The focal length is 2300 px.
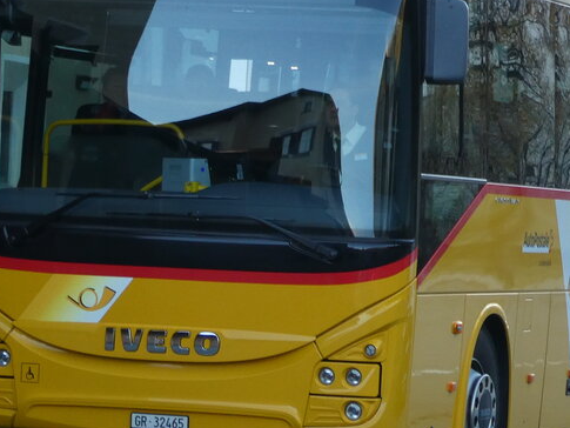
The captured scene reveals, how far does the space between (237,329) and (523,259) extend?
276 centimetres

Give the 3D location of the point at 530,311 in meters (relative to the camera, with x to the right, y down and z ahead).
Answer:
(1.51, 0.59, 14.12)

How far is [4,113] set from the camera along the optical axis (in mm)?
12135

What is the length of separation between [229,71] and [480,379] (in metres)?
2.58

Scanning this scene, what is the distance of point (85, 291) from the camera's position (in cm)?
1198

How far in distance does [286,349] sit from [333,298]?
36 centimetres

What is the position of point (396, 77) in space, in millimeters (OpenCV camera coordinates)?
(578, -709, 11889)

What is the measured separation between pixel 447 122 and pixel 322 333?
1523mm

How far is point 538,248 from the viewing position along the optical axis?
14.2m

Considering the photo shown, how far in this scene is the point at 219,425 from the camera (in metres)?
11.8

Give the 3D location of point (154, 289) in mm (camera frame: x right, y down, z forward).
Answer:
(-673, 391, 11886)

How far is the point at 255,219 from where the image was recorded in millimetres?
11796

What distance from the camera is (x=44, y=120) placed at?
12.0m

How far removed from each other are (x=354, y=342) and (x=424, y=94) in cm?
138

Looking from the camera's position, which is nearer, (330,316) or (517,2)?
(330,316)

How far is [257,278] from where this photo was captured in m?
11.8

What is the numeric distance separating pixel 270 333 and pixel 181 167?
98 cm

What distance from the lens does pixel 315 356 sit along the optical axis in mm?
11769

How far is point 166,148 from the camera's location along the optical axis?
39.1 ft
